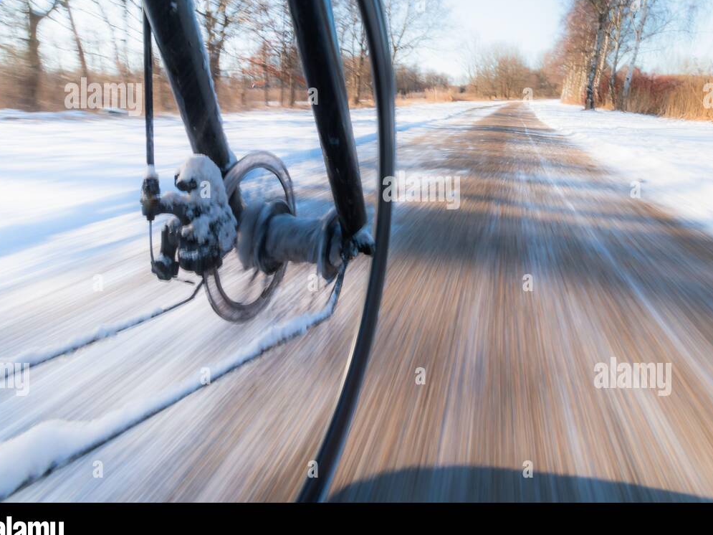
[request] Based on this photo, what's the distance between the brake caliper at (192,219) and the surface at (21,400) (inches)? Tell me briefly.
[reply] The brake caliper at (192,219) and the surface at (21,400) are 9.2 inches apart.
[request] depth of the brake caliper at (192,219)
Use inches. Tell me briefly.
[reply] Looking through the camera, the brake caliper at (192,219) is about 14.5 inches away.
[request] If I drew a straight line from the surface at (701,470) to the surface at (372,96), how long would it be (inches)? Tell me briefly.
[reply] The 3D distance between the surface at (701,470) and the surface at (372,96) comes to 19.5 inches.
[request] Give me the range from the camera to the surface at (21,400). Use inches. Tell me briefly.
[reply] The z-distance from the camera to the surface at (21,400) is 16.7 inches.
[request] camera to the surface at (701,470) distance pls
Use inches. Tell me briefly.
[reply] Relative to the camera, the surface at (701,470) sits at a depth of 18.9 inches.
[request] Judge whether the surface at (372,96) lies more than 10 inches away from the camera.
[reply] Yes
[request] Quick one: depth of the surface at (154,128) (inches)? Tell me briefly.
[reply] The distance between the lens and the surface at (154,128) is 15.4 inches.
